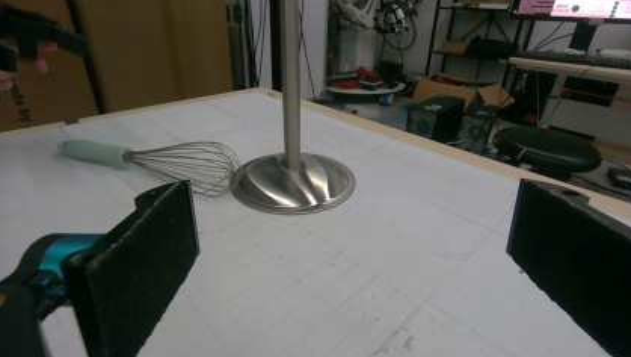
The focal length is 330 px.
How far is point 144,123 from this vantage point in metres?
0.564

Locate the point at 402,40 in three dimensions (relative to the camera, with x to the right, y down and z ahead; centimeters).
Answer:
(88.0, -139.9, 330.6)

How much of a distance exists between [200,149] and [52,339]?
30.4 cm

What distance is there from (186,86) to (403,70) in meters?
2.289

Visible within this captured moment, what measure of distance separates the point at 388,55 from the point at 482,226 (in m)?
3.469

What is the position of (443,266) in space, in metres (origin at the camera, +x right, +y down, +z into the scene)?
(0.103, 0.071, 0.263)

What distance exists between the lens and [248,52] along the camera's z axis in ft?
5.778

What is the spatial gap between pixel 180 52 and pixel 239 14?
40.4cm

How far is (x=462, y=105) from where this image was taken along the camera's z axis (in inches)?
71.95

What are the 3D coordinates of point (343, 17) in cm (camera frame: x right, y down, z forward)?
(24.5, -140.5, 285.5)

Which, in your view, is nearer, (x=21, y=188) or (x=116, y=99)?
(x=21, y=188)

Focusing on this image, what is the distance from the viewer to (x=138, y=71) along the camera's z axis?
1.763 meters

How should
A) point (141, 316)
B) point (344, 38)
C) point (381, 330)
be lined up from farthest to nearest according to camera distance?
1. point (344, 38)
2. point (381, 330)
3. point (141, 316)

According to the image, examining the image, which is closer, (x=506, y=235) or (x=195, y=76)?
(x=506, y=235)

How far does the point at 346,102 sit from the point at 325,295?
2.888 meters

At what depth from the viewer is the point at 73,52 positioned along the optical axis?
1.356 ft

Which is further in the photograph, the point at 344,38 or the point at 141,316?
the point at 344,38

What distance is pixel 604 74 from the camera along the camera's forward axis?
1178 mm

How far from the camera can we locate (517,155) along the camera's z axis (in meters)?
1.037

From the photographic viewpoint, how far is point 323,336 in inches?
8.17

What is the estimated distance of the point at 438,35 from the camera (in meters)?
3.120

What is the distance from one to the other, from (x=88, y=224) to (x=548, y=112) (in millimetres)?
1965

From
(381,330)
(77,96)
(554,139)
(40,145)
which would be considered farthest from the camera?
(77,96)
